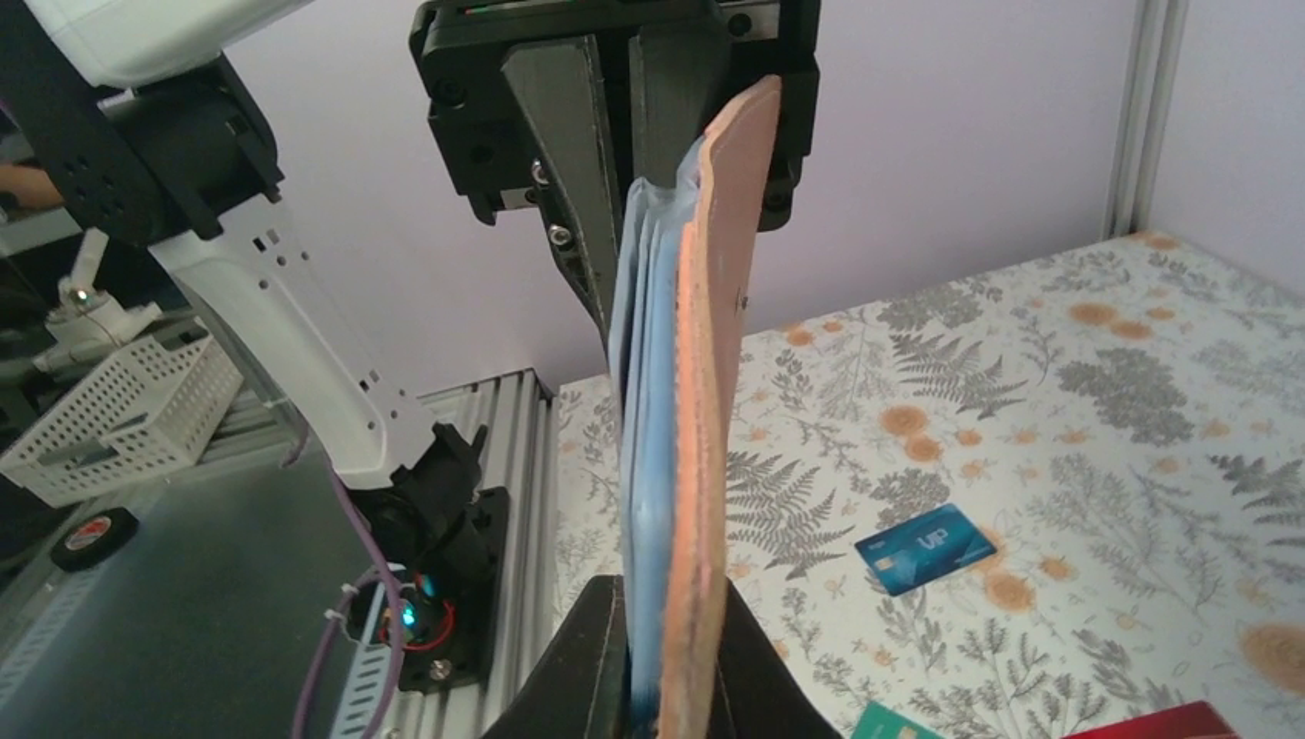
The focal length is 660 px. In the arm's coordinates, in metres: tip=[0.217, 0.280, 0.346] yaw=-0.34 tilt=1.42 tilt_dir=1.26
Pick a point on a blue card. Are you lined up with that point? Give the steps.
Blue card: at (931, 545)
Spot straight below the gripper: (668, 610)
Gap right in the image ≈ 0.125 m
Gap up in the image ≈ 0.276 m
Image right, in the arm's axes = (cos(yaw), sin(yaw)) = (cos(-0.34), sin(-0.34)) = (0.943, -0.333)
Image up, in the arm's axes = (-sin(yaw), cos(yaw)) = (0.333, 0.943)
Move = gap right × image right + gap up × image up = 0.125 × (0.943, -0.333) + 0.276 × (0.333, 0.943) = (0.210, 0.219) m
Goal = tip + move = (0.217, 0.280) + (0.210, 0.219) = (0.427, 0.499) m
Length of the move = √(0.210² + 0.219²) = 0.303 m
Lined up (within 0.02 m)? 0.303 ≥ 0.02, so no
